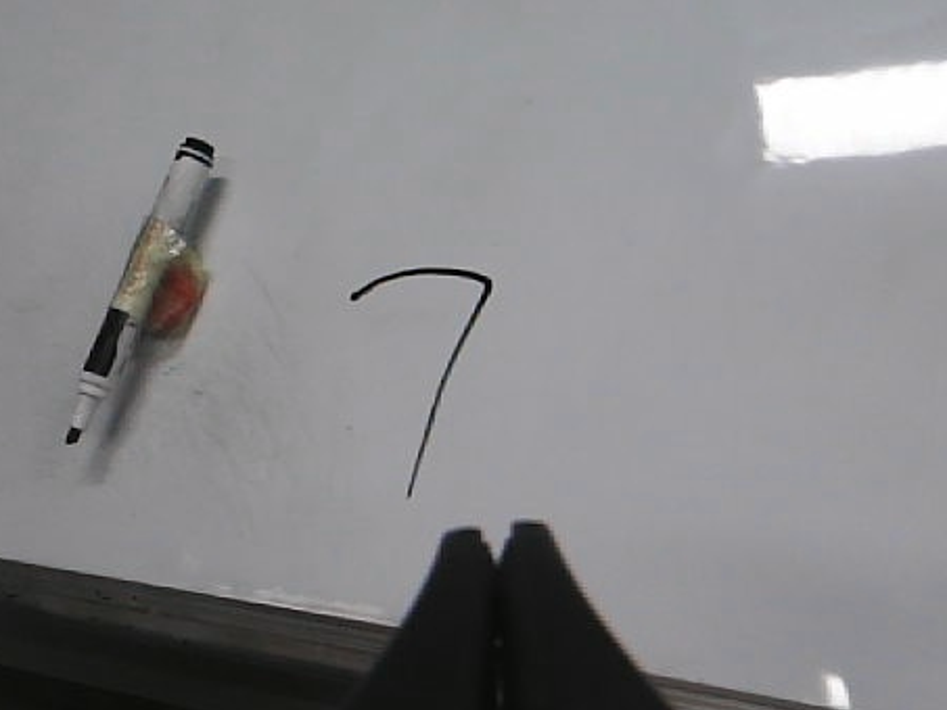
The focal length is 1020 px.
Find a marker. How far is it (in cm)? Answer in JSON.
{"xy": [159, 243], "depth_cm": 42.8}
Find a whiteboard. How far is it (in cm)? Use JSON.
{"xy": [824, 410], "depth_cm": 32.0}
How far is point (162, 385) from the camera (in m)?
0.433
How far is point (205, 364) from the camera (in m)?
0.427
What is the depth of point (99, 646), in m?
0.412
